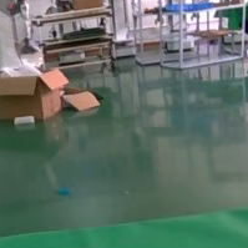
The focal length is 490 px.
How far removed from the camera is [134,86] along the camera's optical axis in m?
5.57

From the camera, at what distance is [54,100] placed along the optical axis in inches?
169.97

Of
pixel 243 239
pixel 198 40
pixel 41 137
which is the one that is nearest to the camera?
pixel 243 239

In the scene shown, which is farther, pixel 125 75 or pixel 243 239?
pixel 125 75

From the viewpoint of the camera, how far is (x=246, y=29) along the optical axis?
21.365ft

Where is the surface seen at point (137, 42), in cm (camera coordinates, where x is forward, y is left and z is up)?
(695.2, -16.2, 111.2)

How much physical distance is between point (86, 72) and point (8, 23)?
1465 mm

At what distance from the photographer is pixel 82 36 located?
6537 millimetres

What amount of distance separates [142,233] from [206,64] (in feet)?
19.71

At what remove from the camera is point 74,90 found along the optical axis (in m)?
4.99

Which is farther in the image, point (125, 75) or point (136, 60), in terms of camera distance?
point (136, 60)

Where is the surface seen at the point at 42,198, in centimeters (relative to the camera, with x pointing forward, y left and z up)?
(285.9, 48.3, -44.5)

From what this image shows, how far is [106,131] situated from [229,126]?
3.276 ft

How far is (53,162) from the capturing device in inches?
136.45

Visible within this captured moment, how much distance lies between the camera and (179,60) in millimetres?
6355

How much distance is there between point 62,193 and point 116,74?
3609mm

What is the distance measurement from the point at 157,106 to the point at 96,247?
416.1 centimetres

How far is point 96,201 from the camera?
2807 millimetres

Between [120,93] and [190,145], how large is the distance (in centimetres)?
173.0

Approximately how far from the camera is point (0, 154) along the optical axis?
3689mm

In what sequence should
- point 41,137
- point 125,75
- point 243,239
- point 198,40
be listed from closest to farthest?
point 243,239 → point 41,137 → point 125,75 → point 198,40

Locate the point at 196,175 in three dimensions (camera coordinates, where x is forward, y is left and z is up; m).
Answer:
(3.178, -0.441, -0.325)
